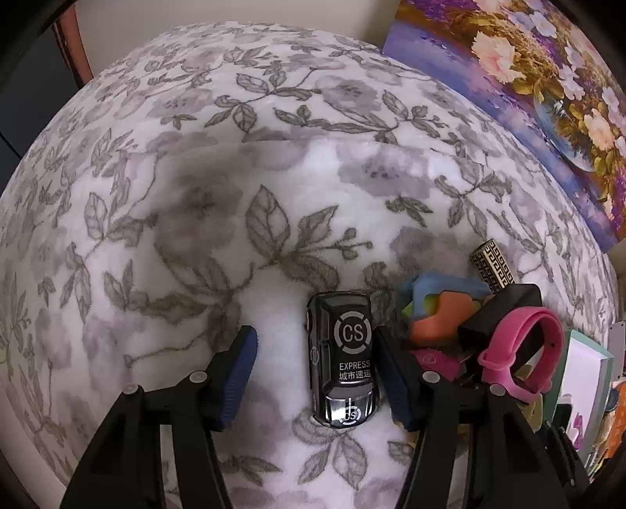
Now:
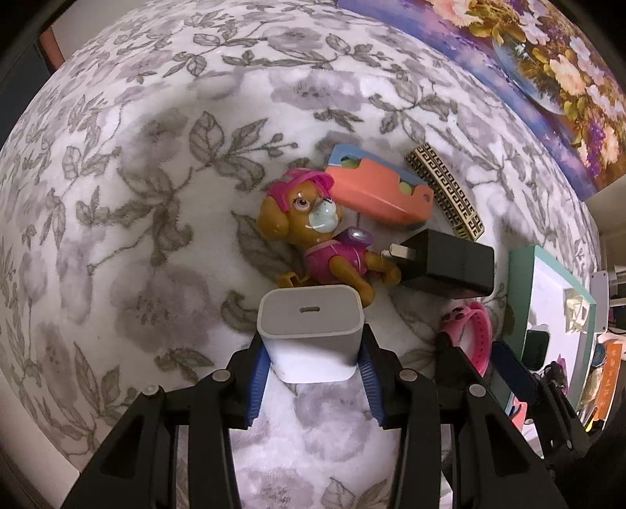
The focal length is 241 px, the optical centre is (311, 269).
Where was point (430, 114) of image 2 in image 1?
[488, 196]
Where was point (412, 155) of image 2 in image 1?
[479, 255]
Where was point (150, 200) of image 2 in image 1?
[201, 298]
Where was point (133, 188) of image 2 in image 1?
[177, 275]
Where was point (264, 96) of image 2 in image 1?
[331, 174]
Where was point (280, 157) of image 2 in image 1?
[355, 260]
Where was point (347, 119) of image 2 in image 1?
[418, 209]
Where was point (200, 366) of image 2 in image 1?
[267, 472]
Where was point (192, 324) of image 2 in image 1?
[259, 437]
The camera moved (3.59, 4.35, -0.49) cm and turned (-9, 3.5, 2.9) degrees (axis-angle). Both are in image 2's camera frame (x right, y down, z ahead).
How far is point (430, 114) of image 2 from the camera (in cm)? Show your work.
Same point in image 1: (488, 196)
Lens distortion: too large to triangulate
Depth: about 16.8 cm
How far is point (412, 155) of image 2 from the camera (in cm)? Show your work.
Same point in image 1: (479, 255)
Lens distortion: too large to triangulate
Depth: about 14.6 cm
